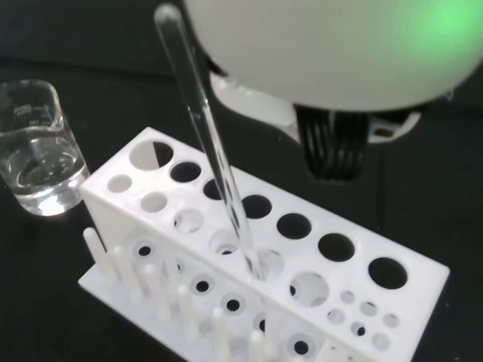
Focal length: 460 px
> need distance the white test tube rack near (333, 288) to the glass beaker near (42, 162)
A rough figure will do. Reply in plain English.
Between the white test tube rack near (333, 288) and the glass beaker near (42, 162), the distance is 10 in.
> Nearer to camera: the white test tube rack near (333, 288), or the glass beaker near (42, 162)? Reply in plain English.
Of the white test tube rack near (333, 288) and the glass beaker near (42, 162), the one in front from the camera's view is the white test tube rack.
